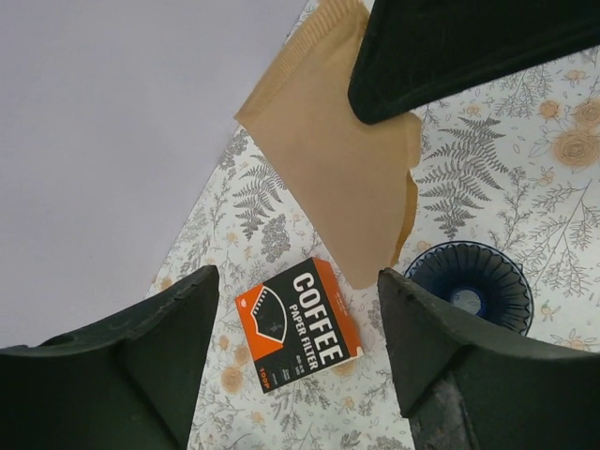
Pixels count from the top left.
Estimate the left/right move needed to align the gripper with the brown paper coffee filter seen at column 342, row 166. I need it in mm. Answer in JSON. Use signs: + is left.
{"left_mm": -18}
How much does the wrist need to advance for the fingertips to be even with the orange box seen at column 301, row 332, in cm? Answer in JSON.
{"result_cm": 10.9}
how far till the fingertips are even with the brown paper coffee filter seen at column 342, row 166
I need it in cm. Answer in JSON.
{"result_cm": 2.8}
